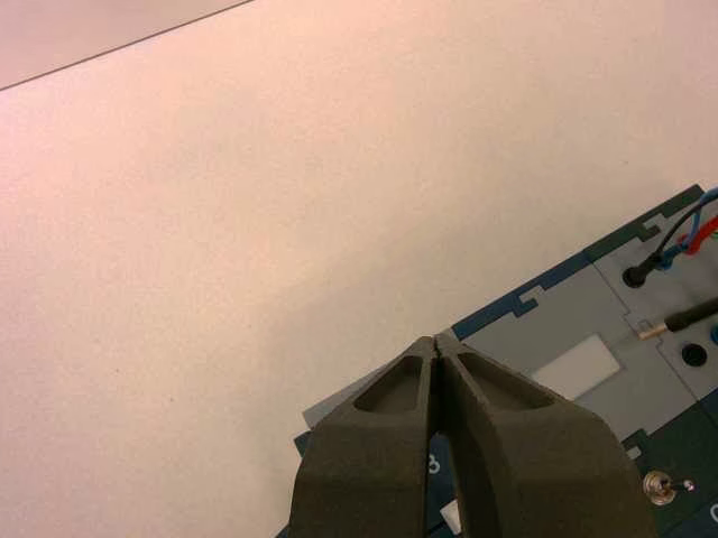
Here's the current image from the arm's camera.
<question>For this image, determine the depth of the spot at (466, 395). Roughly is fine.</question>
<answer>The camera is 4 in from the spot at (466, 395).</answer>
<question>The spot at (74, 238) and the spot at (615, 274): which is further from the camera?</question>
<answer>The spot at (74, 238) is farther.</answer>
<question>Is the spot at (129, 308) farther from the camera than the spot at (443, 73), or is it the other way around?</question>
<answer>The spot at (443, 73) is the more distant one.</answer>
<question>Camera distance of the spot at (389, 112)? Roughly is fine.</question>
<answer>It's about 18 in away.</answer>
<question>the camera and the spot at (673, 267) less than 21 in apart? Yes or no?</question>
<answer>yes</answer>
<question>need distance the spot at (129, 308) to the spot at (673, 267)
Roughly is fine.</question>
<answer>Estimated: 16 in.</answer>
